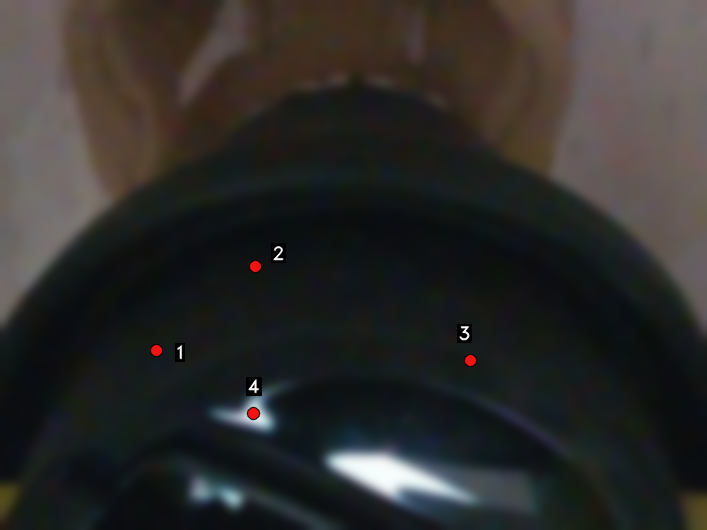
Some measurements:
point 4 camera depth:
6.8 cm
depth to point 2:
7.5 cm
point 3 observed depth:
6.7 cm
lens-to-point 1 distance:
7.0 cm
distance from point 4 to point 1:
1.0 cm
